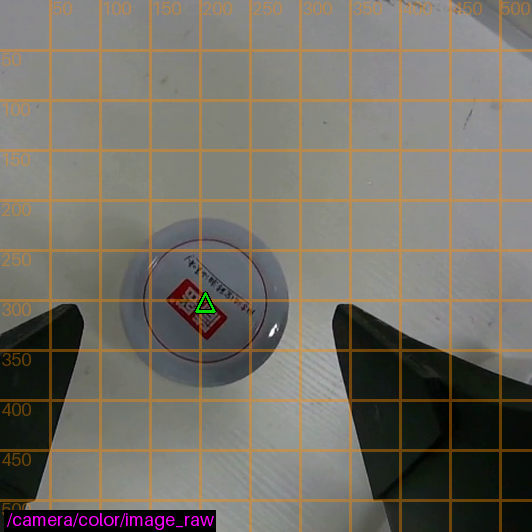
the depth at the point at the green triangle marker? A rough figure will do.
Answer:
16 cm.
